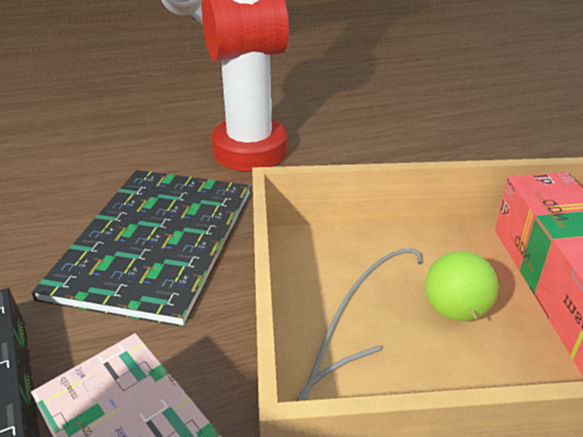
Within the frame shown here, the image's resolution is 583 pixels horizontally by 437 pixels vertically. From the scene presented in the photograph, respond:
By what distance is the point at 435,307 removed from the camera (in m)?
0.477

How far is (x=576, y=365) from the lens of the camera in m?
0.452

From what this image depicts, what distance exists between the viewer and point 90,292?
50.7 centimetres

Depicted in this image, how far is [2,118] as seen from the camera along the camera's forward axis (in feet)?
2.680

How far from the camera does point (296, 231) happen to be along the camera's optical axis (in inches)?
23.51

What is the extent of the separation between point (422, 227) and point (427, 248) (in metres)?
0.037

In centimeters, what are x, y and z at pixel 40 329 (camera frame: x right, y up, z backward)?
(-23.0, -10.1, -48.8)

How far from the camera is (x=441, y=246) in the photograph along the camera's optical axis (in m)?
0.578

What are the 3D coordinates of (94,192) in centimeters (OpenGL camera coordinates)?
(-24.6, 3.3, -66.2)

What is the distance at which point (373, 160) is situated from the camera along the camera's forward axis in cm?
72.7

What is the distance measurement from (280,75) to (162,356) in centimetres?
63.7

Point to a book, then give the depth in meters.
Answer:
(147,249), 0.557 meters

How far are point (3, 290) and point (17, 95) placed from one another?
21.21 inches

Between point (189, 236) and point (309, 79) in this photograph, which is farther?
point (309, 79)

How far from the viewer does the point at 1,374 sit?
1.285 feet

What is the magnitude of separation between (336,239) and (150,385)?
0.287 m
